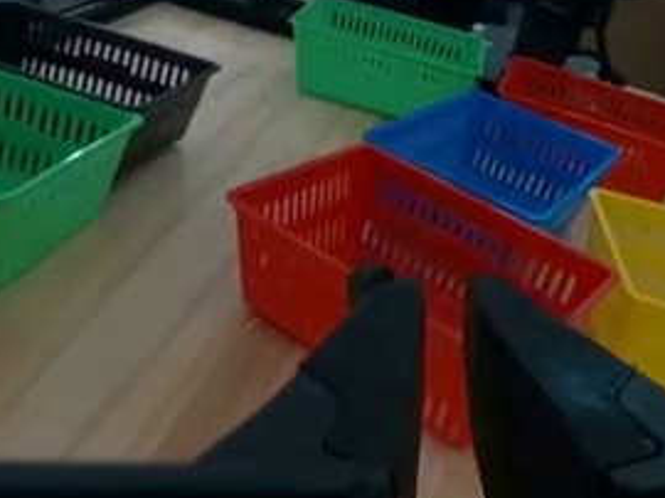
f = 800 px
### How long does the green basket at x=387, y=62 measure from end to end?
Approximately 0.150 m

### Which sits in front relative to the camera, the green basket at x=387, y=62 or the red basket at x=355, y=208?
The red basket

